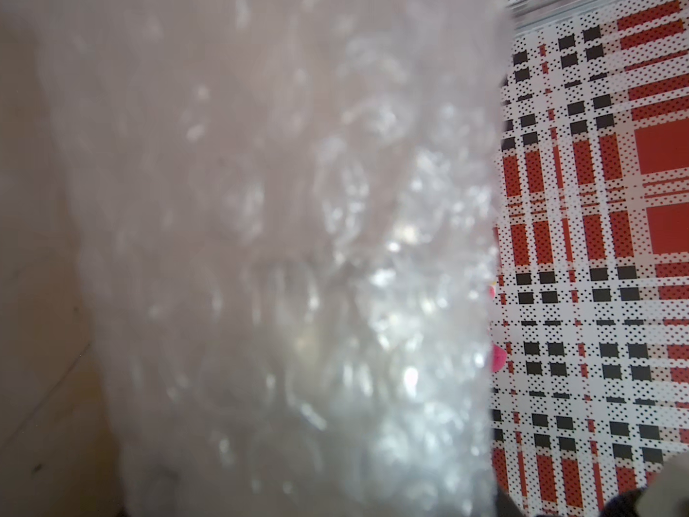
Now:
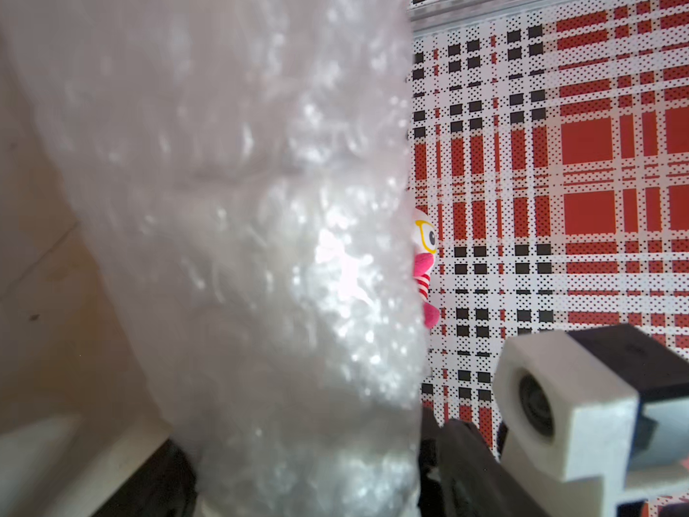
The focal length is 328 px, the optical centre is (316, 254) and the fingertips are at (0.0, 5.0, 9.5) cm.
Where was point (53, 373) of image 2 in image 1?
out of view
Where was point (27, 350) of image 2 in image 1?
[27, 513]
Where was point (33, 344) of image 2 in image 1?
[35, 503]
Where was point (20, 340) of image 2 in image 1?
[22, 498]
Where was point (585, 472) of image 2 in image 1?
out of view
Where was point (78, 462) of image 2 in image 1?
out of view
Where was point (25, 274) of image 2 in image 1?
[26, 418]
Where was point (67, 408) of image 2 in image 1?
out of view
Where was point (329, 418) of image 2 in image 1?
out of view
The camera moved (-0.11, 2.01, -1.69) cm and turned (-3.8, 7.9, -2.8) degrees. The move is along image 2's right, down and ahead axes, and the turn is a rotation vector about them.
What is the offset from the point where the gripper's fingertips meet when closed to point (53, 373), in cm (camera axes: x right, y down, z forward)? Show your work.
In image 1: out of view, so can't triangulate
Estimated depth ≈ 8.3 cm
Right of the camera ≈ -6.7 cm
Down from the camera ≈ 2.8 cm
Offset = (right, down, depth) − fingertips = (-6.7, 2.8, 8.3) − (0.0, 5.0, 9.5) = (-6.7, -2.2, -1.2) cm
Would the fingertips close on that exact spot? no
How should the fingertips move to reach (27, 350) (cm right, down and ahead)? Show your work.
In image 1: (27, 513)
Lens distortion: small
With the camera's turn undone = (27, 513) rotated by (3.8, -7.9, 2.8) degrees = (-60, 497)
Parallax in y = 497 − 350 = 147 px
Pixels from centre = 497 − 254 = 243 px
Depth = (focal length × move down − pixels from centre × move ahead) / parallax = (328 × 2.01 − 243 × (-1.69)) / 147 = (659.28 − (-410.67)) / 147 = 1069.95 / 147 = 7.3 cm
Right of the camera = (x − centre x) × depth / focal length = (27 − 316) × 7.3 / 328 = -6.4 cm
Down from the camera = (y − centre y) × depth / focal length = (350 − 254) × 7.3 / 328 = 2.1 cm
Offset = (right, down, depth) − fingertips = (-6.4, 2.1, 7.3) − (0.0, 5.0, 9.5) = (-6.4, -2.9, -2.2) cm
Would the fingertips close on that exact spot? no
